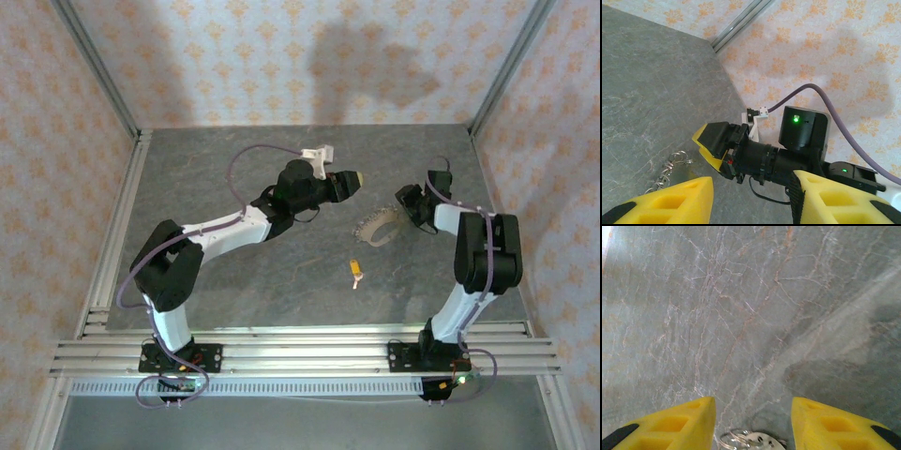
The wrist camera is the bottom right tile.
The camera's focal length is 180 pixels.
farthest of the spot at pixel (707, 303) and the spot at pixel (647, 297): spot at pixel (647, 297)
which nearer the spot at pixel (681, 373) vs the spot at pixel (741, 320): spot at pixel (741, 320)
measured distance the spot at pixel (741, 320) to the spot at pixel (707, 303) (cm): 4.1
larger camera distance the spot at pixel (829, 310) or the spot at pixel (697, 349): spot at pixel (697, 349)
the spot at pixel (789, 318) observed depth (cm): 10.8
